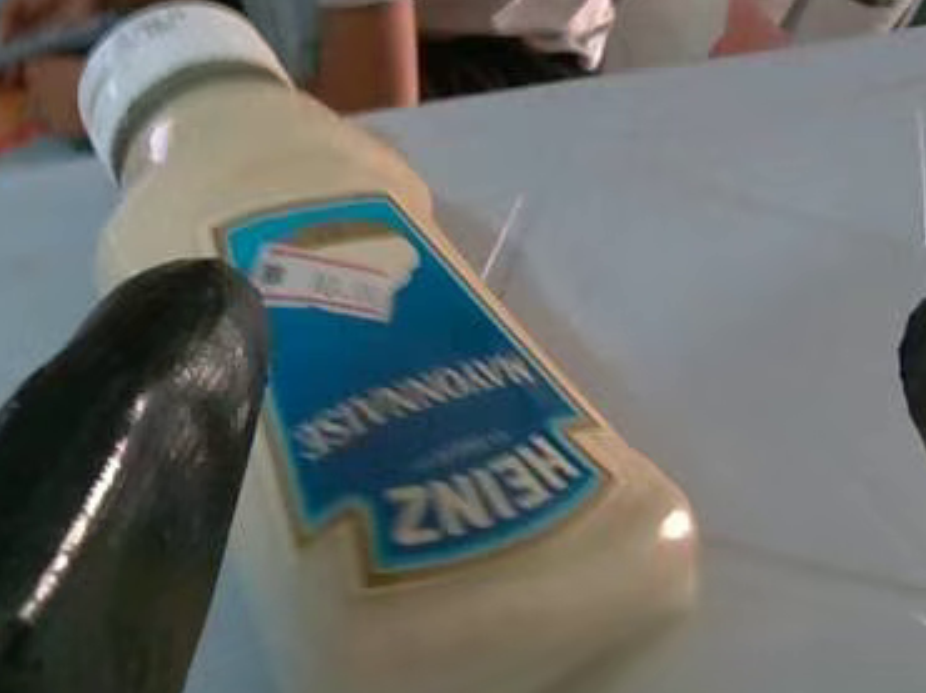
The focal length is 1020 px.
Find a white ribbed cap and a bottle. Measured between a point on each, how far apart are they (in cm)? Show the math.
White ribbed cap: pixel (173, 36), depth ~ 19.4 cm
Bottle: pixel (454, 541), depth ~ 12.4 cm
Difference across the image ~ 9.7 cm
Depth difference = 19.4 - 12.4 = 7.0 cm
Total distance = sqrt(difference across the image**2 + depth difference**2) = sqrt(9.7**2 + 7.0**2) = 12.0 cm
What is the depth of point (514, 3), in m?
0.856
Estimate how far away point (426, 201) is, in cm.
18.3
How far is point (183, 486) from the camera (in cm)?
7.6
